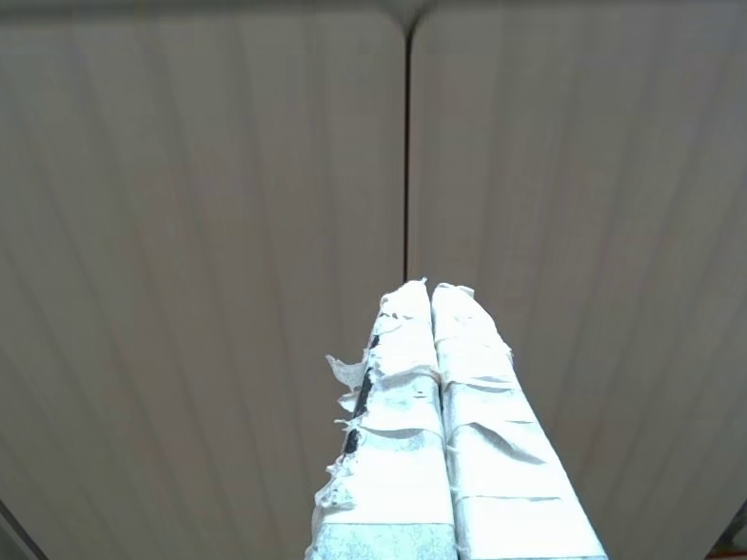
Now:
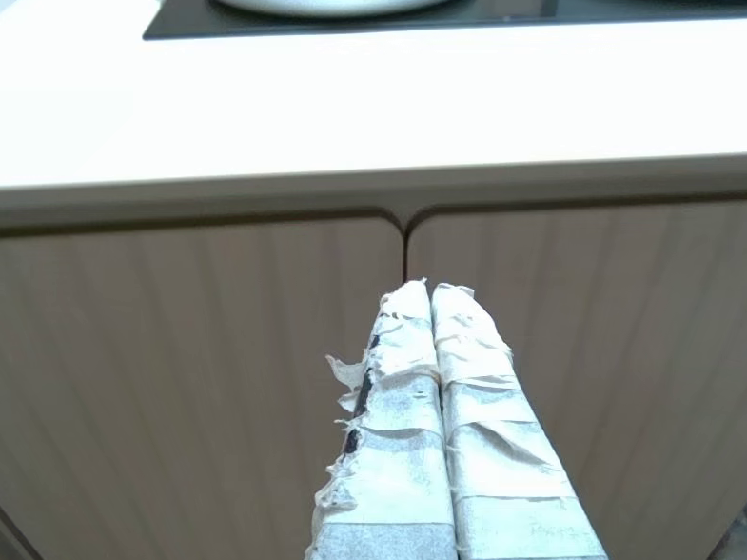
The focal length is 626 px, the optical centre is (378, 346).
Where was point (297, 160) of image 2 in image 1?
out of view
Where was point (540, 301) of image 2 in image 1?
[571, 135]
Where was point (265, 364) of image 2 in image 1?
[239, 222]
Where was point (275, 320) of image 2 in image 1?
[248, 157]
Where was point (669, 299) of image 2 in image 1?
[727, 138]
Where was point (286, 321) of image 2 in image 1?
[262, 158]
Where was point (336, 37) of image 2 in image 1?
out of view
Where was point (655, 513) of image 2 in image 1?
[691, 440]
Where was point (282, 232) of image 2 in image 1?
[252, 21]
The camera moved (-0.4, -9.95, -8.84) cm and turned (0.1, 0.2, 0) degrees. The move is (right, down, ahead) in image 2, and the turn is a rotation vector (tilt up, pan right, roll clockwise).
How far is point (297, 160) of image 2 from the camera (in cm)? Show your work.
Match in image 1: out of view, so can't triangulate
Depth by eye ≈ 40.8 cm
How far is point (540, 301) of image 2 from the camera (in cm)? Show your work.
Match in image 1: (571, 135)
Lens distortion: small
Corrected for the turn = (571, 135) rotated by (-0.1, -0.2, 0) degrees = (568, 136)
Parallax in y = 136 − 301 = -165 px
Pixels from centre = 136 − 346 = -210 px
Depth = (focal length × move down − pixels from centre × move ahead) / parallax = (626 × (-9.95) − (-210) × (-8.84)) / (-165) = (-6228.7 − 1856.4) / (-165) = -8085.1 / (-165) = 49.0 cm
